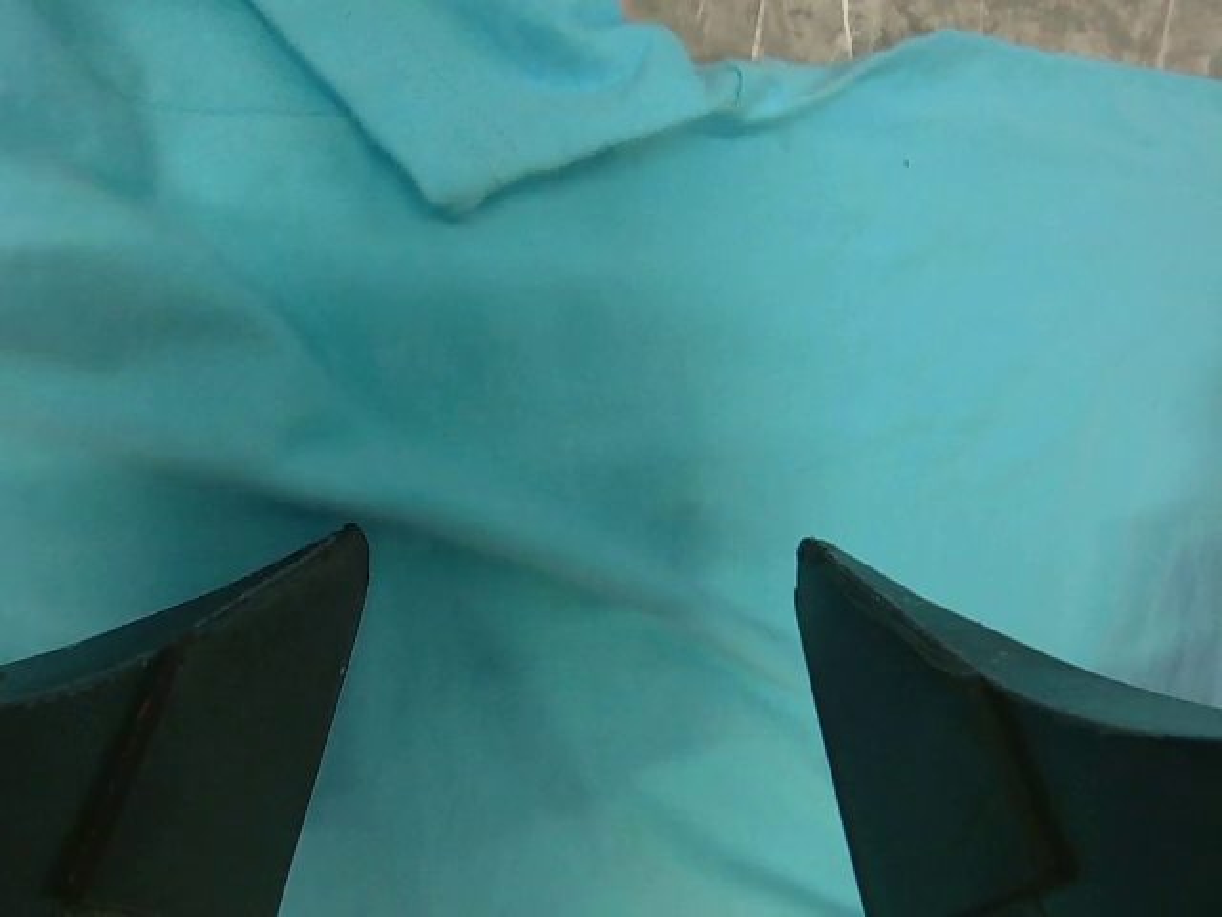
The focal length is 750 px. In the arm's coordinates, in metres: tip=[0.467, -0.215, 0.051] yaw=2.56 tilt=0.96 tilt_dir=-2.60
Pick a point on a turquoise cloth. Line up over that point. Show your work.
Turquoise cloth: pixel (587, 314)
Where the gripper would land: (516, 532)
Gap right in the image ≈ 0.017 m
Gap up in the image ≈ 0.052 m
Image right, in the arm's axes = (cos(yaw), sin(yaw)) = (cos(2.56), sin(2.56)) = (-0.836, 0.549)
Image up, in the arm's axes = (-sin(yaw), cos(yaw)) = (-0.549, -0.836)
Move = gap right × image right + gap up × image up = 0.017 × (-0.836, 0.549) + 0.052 × (-0.549, -0.836) = (-0.043, -0.034) m
New position = tip + move = (0.467, -0.215) + (-0.043, -0.034) = (0.424, -0.249) m
Distance to move = √((-0.043)² + (-0.034)²) = 0.055 m
Lined up before the move (within 0.02 m)? 0.055 ≥ 0.02, so no
